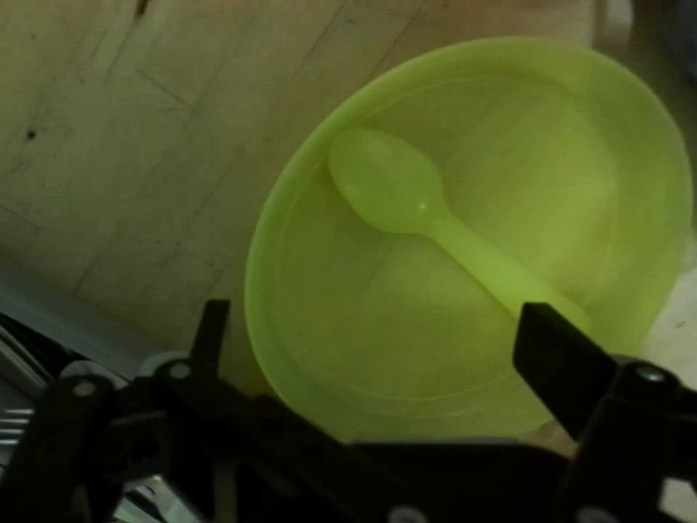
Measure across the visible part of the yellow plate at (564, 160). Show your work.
Real size ≈ 19.3 cm
Edge pixels: (251, 241), (690, 236)
Size in pixels = √((690 − 251)² + (241 − 236)²) = 439 px
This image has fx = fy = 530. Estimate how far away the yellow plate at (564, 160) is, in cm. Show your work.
Depth = focal length × real size ÷ size in pixels = 530 × 19.3 ÷ 439 = 23.3 cm
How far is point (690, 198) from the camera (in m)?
0.23
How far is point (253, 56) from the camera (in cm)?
19.0
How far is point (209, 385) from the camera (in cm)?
11.0
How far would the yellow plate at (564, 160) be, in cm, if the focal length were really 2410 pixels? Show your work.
Depth = focal length × real size ÷ size in pixels = 2410 × 19.3 ÷ 439 = 106.0 cm
